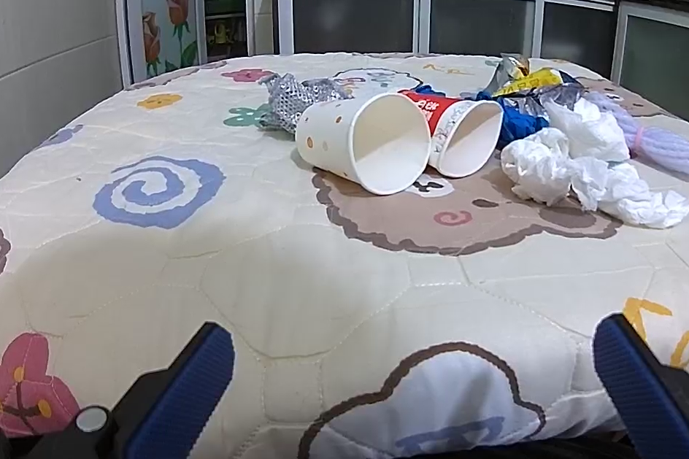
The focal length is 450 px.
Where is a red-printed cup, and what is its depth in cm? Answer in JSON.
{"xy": [463, 128], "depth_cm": 34.6}
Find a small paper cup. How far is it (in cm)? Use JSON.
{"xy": [374, 141], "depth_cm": 31.1}
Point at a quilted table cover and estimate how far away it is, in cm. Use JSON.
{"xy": [422, 319], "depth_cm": 18.9}
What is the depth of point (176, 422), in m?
0.076
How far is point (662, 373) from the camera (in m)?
0.080
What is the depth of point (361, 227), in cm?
26.6
